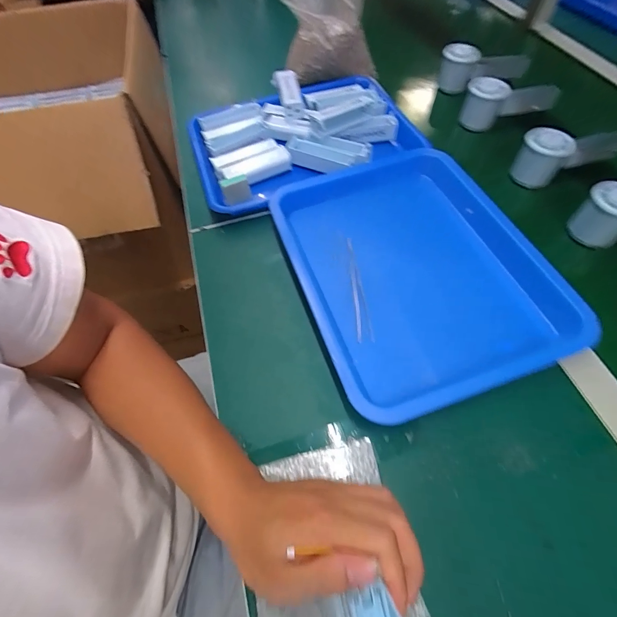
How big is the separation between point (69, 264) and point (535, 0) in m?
1.054

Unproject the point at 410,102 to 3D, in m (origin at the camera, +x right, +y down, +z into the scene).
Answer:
(0.208, -0.421, 0.676)

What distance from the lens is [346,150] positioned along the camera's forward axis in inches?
19.13

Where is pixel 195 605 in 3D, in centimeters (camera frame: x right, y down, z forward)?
(-12.2, 32.3, 36.0)

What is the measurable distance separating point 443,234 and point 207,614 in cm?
52.5

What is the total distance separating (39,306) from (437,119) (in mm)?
740

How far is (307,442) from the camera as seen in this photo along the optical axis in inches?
12.26

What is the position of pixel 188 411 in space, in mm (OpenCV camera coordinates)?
(-111, 95, 306)

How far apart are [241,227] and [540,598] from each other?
480mm

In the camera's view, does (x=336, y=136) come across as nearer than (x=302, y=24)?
Yes

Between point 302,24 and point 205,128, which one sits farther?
point 302,24

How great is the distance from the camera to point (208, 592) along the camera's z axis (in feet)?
1.207

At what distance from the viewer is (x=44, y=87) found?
72.1cm

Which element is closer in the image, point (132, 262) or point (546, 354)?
point (546, 354)

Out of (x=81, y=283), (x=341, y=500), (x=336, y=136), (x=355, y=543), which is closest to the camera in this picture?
(x=355, y=543)

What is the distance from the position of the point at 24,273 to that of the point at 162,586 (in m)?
0.303

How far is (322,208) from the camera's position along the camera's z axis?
0.461 metres

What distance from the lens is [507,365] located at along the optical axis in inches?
12.31

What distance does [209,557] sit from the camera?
1.260ft

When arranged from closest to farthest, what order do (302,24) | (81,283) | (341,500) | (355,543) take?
(355,543) → (341,500) → (81,283) → (302,24)

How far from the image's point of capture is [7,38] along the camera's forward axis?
26.31 inches

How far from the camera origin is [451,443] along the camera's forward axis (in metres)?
0.305

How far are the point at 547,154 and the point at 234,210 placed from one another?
428 mm
